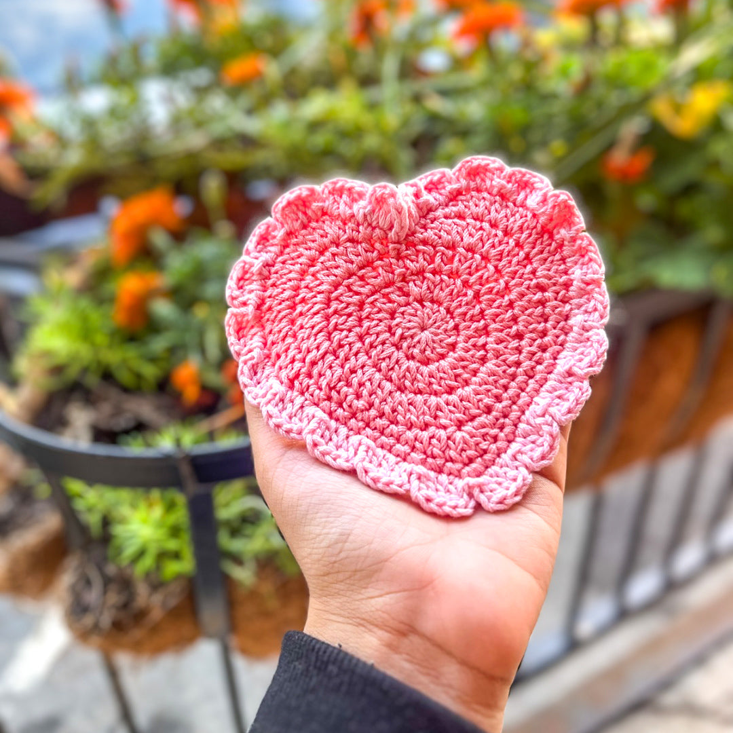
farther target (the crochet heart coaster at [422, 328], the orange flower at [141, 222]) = The orange flower.
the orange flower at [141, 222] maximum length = 5 cm.
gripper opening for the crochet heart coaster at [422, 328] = 11 cm.
